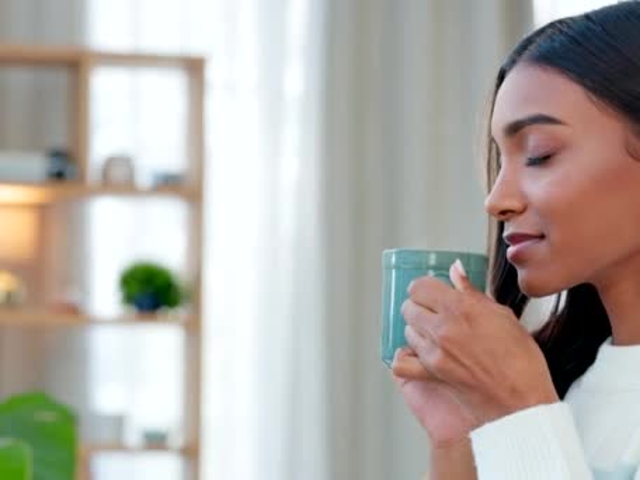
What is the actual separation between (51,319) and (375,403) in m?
1.13

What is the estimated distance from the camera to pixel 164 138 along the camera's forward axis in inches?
265

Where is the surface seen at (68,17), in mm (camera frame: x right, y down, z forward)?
(-769, -679, 6703)

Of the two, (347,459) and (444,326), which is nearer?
(444,326)

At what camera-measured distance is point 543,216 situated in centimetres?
140

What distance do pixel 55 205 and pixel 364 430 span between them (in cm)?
117

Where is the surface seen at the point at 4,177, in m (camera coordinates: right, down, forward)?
(-0.89, -0.18, 6.20)

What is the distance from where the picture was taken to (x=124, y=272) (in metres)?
6.25

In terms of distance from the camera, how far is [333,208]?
6.71m

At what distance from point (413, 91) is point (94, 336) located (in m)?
1.22

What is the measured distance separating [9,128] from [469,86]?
4.62 feet

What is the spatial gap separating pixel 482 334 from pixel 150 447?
4.85 meters

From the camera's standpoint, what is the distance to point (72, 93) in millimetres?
6697

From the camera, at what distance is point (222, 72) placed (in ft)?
22.2

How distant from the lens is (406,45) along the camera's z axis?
265 inches

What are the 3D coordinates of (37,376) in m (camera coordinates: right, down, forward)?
(-0.85, 0.41, 6.63)

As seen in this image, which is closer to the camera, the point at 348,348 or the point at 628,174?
the point at 628,174

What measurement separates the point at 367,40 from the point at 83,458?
1609 mm

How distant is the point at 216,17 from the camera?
267 inches

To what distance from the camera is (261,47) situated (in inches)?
266

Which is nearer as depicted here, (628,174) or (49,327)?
(628,174)
